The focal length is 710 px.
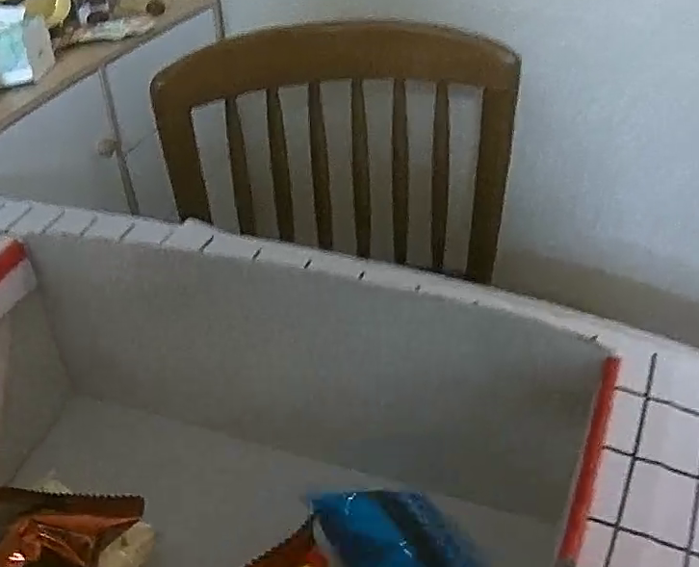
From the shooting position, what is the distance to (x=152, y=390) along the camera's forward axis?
35.7 centimetres

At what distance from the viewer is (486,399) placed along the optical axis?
11.16 inches

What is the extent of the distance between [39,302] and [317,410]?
0.154m

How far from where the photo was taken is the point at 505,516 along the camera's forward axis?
31.2 centimetres

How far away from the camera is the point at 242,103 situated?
89.1cm

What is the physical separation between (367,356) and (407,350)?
1.9 centimetres

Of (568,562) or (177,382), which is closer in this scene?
(568,562)

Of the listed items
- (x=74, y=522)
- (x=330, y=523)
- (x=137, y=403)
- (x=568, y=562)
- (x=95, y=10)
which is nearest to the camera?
(x=568, y=562)

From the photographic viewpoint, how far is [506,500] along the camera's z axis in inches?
12.12

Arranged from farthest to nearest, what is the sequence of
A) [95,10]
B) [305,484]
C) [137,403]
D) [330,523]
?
[95,10] → [137,403] → [305,484] → [330,523]

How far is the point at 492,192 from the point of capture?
0.954 m

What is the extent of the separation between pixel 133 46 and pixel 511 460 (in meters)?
0.808

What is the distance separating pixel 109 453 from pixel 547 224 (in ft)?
2.971

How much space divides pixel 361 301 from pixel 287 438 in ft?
0.310

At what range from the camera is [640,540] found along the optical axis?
0.302 metres

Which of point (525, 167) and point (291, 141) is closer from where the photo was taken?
point (291, 141)

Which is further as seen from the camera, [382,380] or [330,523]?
[382,380]

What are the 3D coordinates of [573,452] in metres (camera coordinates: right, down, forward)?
(0.092, 0.066, 0.278)

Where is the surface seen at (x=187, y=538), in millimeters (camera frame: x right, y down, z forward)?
(-75, 116, 309)

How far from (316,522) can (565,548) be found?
0.103 m

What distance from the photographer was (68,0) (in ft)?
3.156

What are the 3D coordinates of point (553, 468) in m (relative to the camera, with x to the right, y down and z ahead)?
(0.087, 0.075, 0.287)

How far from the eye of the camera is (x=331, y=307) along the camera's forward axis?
292 mm
